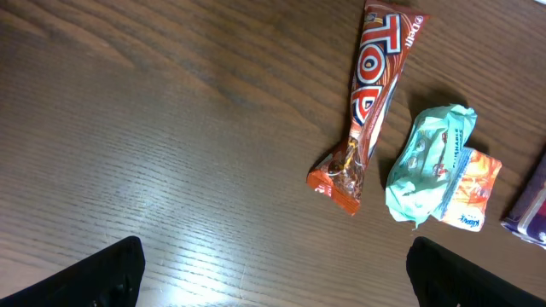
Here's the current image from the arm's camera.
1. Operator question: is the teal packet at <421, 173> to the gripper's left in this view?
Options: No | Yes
No
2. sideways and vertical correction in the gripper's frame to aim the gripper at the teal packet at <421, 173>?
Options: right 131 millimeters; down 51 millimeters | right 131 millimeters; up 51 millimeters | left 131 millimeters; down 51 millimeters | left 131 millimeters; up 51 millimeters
right 131 millimeters; down 51 millimeters
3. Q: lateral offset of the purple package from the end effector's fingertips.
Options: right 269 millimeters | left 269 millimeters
right 269 millimeters
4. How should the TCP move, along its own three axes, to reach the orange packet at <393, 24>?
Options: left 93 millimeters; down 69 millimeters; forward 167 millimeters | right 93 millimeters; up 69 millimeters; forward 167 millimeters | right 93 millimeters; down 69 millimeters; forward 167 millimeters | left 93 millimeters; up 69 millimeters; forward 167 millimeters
right 93 millimeters; up 69 millimeters; forward 167 millimeters
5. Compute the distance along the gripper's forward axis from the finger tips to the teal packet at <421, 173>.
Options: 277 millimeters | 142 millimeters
142 millimeters
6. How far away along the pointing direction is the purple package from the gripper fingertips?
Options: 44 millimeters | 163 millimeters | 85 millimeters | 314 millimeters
163 millimeters
